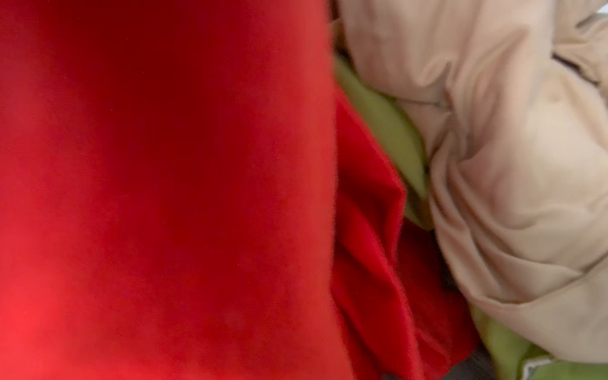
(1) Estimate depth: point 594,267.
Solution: 9.9cm.
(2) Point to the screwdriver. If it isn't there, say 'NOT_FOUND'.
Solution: NOT_FOUND
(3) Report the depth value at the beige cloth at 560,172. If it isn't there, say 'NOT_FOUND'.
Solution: 10.4cm.
